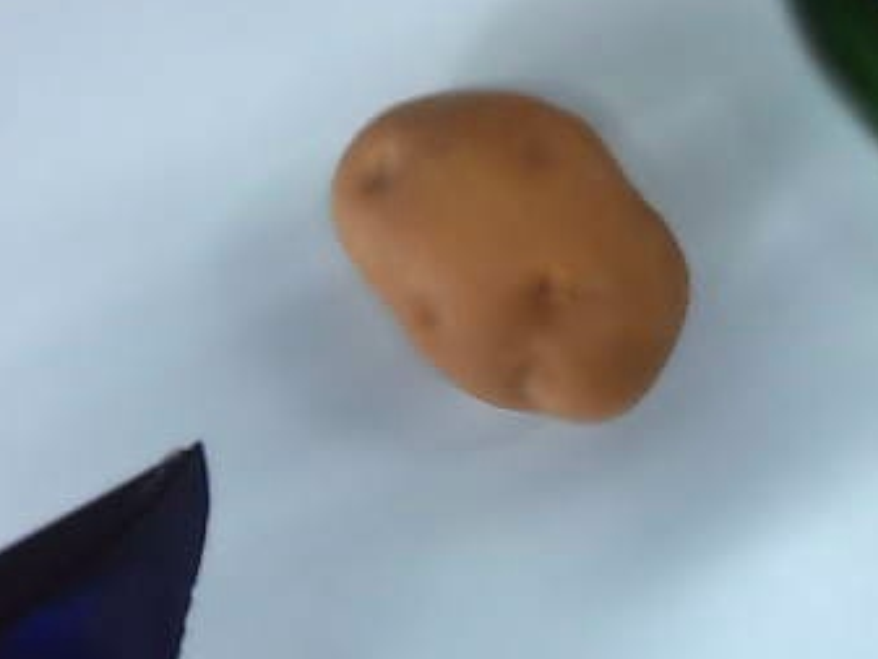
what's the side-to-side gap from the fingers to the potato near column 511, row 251 Should be 1.5 centimeters left.
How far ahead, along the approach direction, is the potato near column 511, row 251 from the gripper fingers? Close to 12.3 centimeters.
